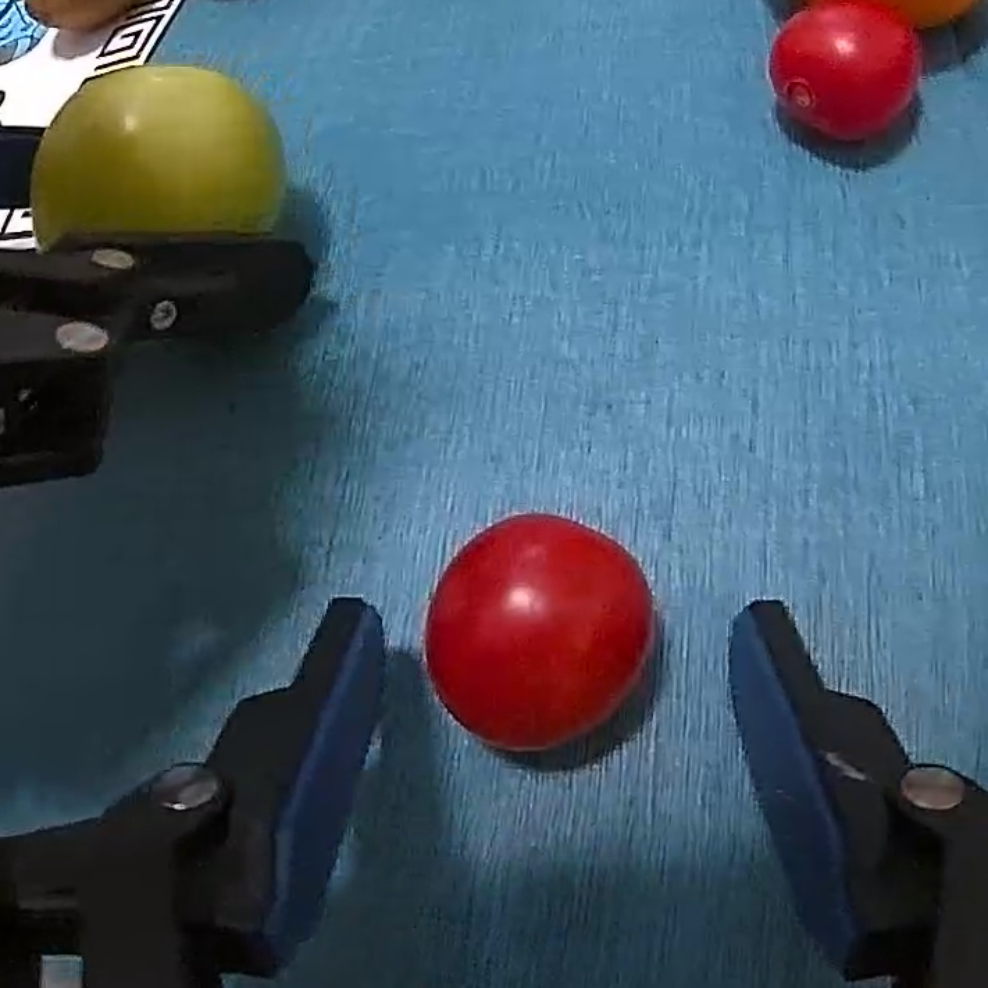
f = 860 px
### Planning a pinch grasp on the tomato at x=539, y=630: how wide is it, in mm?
31mm wide.

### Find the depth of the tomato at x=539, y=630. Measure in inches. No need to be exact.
Its depth is about 4in.

